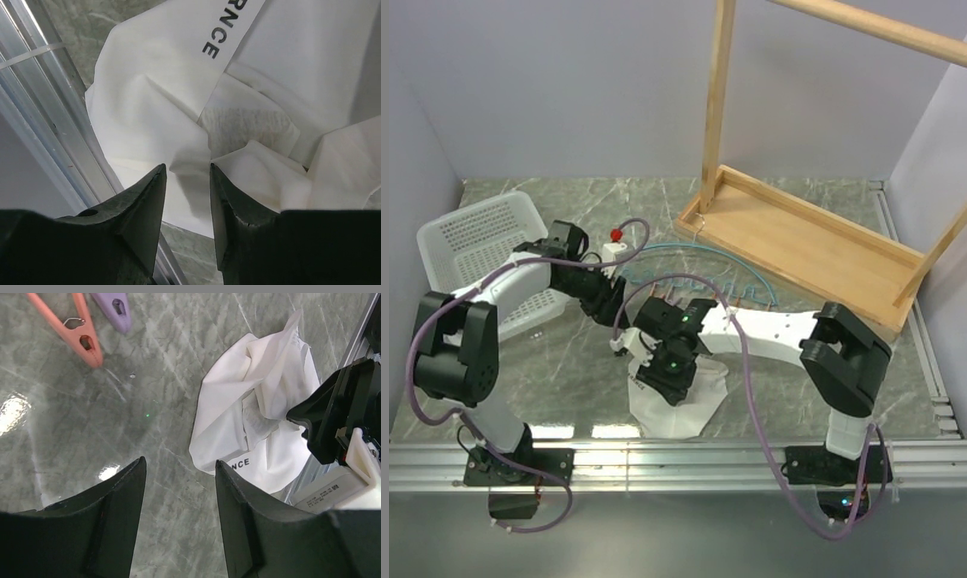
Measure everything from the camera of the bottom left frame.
The separation between the fingertips and the orange clip @ (84, 334) measures 0.114 metres.
Moving straight along its axis, the tool tip reaches the level of the purple clip @ (116, 305) after 0.108 metres.
The sideways correction needed to align the end effector with the purple clip @ (116, 305) is 0.051 metres to the left.
